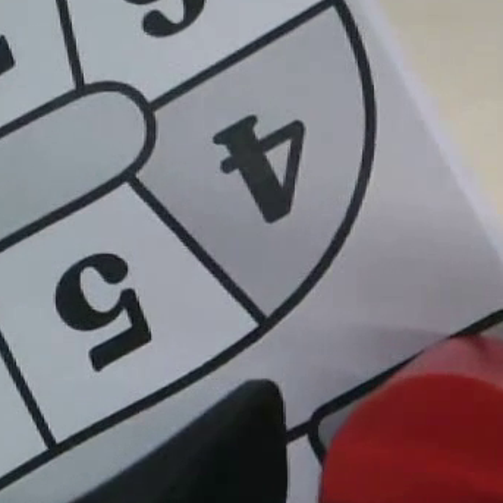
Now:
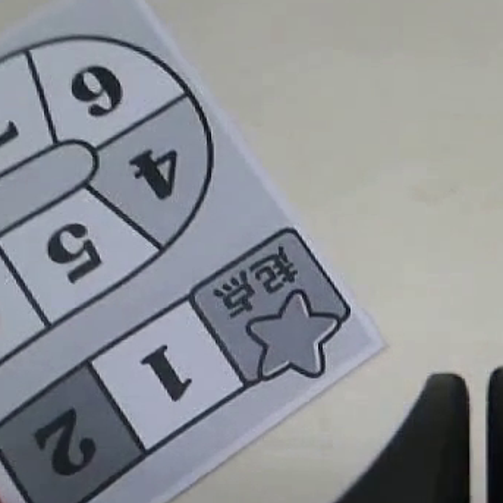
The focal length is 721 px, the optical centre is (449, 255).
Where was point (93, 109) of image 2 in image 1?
[151, 20]
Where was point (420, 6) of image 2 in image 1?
out of view
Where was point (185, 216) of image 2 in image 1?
[312, 262]
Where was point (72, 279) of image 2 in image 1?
[97, 363]
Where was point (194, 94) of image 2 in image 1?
[346, 1]
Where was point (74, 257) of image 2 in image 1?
[102, 319]
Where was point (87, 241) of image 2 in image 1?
[127, 290]
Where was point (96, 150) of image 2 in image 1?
[152, 107]
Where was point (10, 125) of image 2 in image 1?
[1, 44]
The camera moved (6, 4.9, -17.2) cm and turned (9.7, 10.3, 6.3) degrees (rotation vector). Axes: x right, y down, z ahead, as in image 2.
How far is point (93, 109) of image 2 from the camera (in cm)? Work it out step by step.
Same point in image 1: (151, 20)
Lens distortion: small
Corrected for the turn = (151, 20) rotated by (-9.7, -10.3, -6.3) degrees = (-19, 176)
Disparity in x = -19 − 93 = -112 px
Pixels from centre = -19 − 449 = -468 px
Depth = (focal length × move right − pixels from centre × move ahead) ÷ disparity = (721 × 6 − (-468) × (-17.2)) ÷ (-112) = (4326 − 8049.6) ÷ (-112) = -3723.6 ÷ (-112) = 33.2 cm
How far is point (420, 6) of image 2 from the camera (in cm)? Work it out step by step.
Same point in image 1: out of view, so can't triangulate
Depth by eye ≈ 34.3 cm
